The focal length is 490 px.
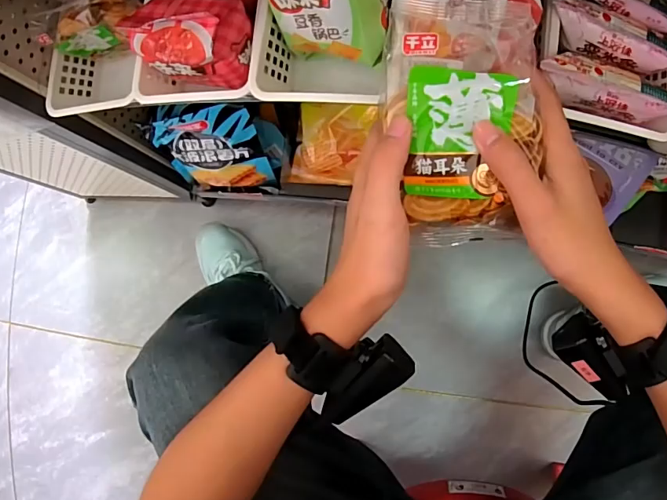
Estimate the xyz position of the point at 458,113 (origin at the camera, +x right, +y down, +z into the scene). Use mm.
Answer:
(67, -79, 259)

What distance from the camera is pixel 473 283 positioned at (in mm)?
886

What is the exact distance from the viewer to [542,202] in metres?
0.244

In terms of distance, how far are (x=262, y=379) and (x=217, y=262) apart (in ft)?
1.886

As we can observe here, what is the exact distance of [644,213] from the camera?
2.194 ft

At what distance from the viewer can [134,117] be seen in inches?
25.30

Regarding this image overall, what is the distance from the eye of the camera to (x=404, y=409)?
0.842m

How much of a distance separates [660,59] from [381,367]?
0.336 metres

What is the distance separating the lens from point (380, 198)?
258mm

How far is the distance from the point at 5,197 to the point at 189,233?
2.025ft

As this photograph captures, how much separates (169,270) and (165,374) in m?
0.630

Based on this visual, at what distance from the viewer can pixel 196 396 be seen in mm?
345

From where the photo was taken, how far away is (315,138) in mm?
682

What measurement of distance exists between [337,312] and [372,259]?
3.9 centimetres

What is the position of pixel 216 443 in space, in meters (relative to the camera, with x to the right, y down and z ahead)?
(-0.078, 0.119, 0.284)

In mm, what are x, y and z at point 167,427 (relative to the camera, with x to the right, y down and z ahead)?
(-133, 131, 342)

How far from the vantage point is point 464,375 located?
84.1 cm
